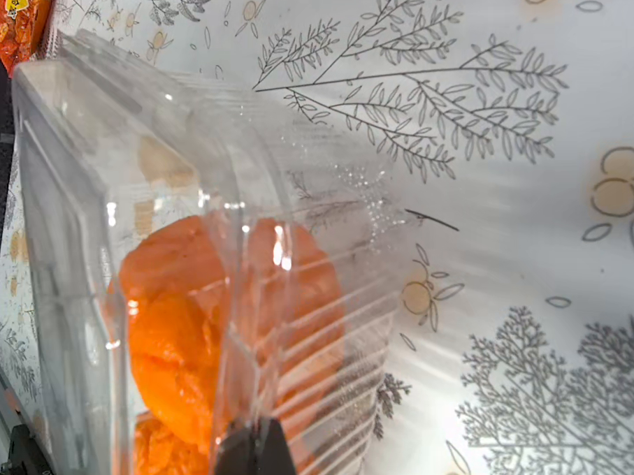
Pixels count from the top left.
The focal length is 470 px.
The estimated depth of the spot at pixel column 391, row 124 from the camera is 6.7 in.
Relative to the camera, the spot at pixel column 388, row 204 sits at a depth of 6.7 in.
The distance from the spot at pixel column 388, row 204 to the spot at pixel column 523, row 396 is 2.6 in.
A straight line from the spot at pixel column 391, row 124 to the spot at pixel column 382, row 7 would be 1.7 in long.
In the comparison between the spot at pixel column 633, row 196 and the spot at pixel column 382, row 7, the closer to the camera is the spot at pixel column 633, row 196.
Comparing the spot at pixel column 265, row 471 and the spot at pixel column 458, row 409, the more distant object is the spot at pixel column 458, row 409.
